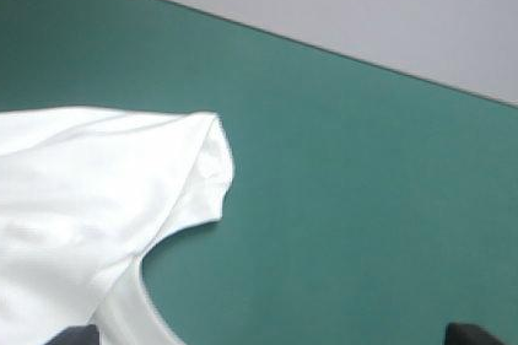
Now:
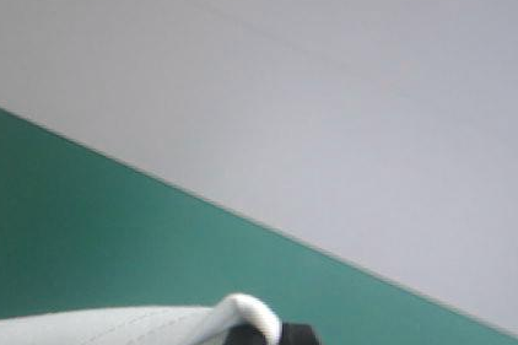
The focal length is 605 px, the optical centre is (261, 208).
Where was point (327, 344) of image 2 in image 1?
[293, 147]
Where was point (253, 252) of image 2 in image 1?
[171, 31]
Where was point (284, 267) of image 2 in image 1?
[219, 46]
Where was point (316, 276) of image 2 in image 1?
[267, 53]
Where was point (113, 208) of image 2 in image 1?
out of view
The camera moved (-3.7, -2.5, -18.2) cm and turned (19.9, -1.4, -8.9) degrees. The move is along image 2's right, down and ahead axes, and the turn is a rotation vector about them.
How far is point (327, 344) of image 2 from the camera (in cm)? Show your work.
In image 1: (293, 147)
Lens distortion: small
Corrected for the turn = (293, 147) rotated by (-19.9, 1.4, 8.9) degrees = (302, 367)
Disparity in x = 302 − 327 = -25 px
Pixels from centre = 302 − 261 = 41 px
Depth = (focal length × move right − pixels from centre × move ahead) / disparity = (605 × (-3.7) − 41 × (-18.2)) / (-25) = (-2238.5 − (-746.2)) / (-25) = -1492.3 / (-25) = 59.7 cm
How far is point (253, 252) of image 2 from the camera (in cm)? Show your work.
In image 1: (171, 31)
Lens distortion: small
Corrected for the turn = (171, 31) rotated by (-19.9, 1.4, 8.9) degrees = (201, 235)
Disparity in x = 201 − 253 = -52 px
Pixels from centre = 201 − 261 = -60 px
Depth = (focal length × move right − pixels from centre × move ahead) / disparity = (605 × (-3.7) − (-60) × (-18.2)) / (-52) = (-2238.5 − 1092) / (-52) = -3330.5 / (-52) = 64.0 cm
